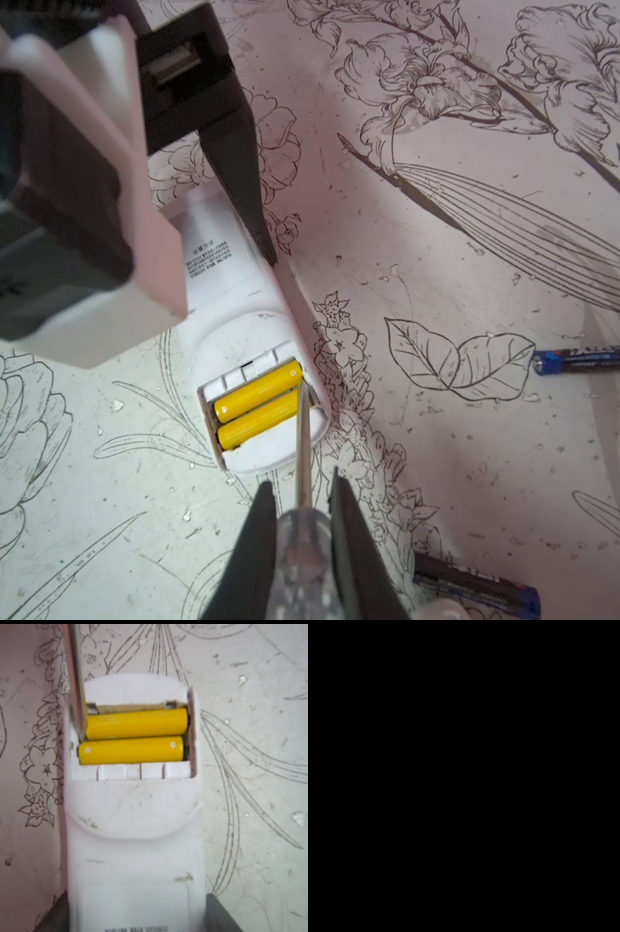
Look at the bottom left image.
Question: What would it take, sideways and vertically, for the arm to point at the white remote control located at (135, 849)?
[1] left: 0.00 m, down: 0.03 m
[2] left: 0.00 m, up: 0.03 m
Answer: 2

